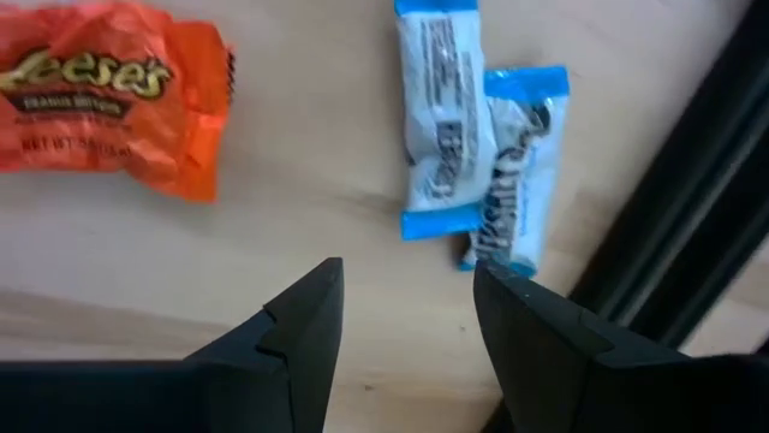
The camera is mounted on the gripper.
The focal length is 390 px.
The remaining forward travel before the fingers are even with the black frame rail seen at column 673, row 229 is 6.6 cm.
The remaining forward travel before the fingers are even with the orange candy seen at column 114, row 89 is 1.6 cm.
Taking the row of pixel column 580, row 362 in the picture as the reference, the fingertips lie above it.
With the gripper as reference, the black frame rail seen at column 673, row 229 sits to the right.
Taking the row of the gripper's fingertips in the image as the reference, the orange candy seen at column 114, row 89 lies above it.
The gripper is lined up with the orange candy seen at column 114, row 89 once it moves 8.4 cm to the left and 5.0 cm up.
